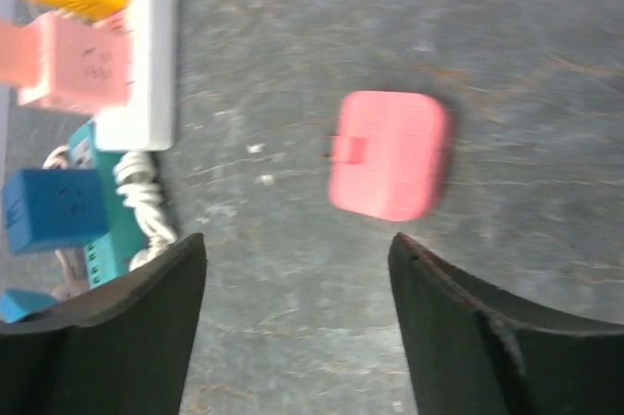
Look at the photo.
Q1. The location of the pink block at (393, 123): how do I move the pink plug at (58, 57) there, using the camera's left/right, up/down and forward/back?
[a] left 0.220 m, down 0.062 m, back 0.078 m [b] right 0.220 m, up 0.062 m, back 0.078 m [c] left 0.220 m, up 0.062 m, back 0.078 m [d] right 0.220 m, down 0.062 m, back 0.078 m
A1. [d] right 0.220 m, down 0.062 m, back 0.078 m

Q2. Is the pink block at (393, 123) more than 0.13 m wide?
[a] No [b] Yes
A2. [a] No

